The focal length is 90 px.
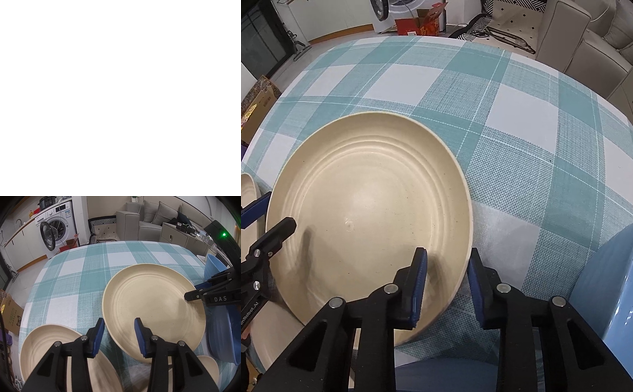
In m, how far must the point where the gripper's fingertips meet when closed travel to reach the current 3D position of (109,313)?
0.020

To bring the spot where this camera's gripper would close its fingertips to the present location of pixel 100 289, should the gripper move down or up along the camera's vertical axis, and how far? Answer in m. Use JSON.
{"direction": "up", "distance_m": 0.048}

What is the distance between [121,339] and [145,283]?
122 millimetres

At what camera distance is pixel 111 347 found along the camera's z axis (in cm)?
12.4

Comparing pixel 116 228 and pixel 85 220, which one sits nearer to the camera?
pixel 85 220

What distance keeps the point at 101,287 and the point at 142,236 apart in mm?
1194

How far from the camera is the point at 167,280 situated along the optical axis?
193 mm

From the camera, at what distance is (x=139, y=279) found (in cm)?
19.3

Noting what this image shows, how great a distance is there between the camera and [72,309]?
0.162m

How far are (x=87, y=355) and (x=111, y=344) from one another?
70mm

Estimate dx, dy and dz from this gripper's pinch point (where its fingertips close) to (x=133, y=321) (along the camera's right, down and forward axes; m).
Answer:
(0.023, 0.007, 0.017)

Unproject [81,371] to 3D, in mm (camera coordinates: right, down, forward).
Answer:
(-24, 47, 40)

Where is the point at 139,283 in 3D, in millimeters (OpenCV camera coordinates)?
(41, -27, 189)

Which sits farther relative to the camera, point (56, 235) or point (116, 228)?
point (116, 228)

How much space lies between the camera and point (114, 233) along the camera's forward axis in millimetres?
1552

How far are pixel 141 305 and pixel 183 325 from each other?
0.092 meters

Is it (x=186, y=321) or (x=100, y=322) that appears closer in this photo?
(x=100, y=322)

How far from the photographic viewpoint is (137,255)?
26.8 centimetres

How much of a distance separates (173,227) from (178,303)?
909 millimetres

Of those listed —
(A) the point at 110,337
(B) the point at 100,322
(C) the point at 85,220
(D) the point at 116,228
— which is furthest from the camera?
(D) the point at 116,228

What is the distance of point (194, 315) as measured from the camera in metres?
0.140

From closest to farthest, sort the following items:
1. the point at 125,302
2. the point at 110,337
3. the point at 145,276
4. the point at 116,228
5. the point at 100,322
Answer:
the point at 100,322 < the point at 110,337 < the point at 125,302 < the point at 145,276 < the point at 116,228

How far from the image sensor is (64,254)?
0.964 ft

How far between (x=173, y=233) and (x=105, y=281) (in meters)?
0.913

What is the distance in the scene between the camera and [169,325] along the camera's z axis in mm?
139

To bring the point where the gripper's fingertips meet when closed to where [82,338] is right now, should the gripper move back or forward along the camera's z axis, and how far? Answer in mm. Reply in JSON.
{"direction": "back", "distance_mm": 56}

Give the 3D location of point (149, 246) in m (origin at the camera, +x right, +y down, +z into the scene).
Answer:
(0.118, -0.195, 0.314)
